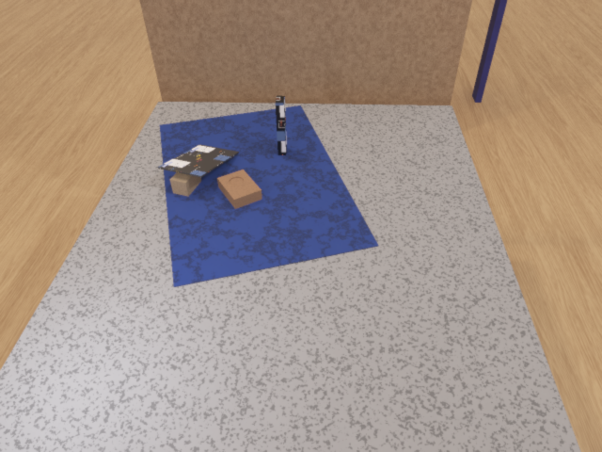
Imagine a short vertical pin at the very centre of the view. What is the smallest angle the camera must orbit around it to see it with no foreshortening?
42°.

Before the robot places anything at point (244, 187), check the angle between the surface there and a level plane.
2°.

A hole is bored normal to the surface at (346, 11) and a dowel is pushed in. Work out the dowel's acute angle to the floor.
0°.

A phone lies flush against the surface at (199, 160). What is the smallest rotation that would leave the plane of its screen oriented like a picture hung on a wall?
74°.

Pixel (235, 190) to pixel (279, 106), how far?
234 mm.

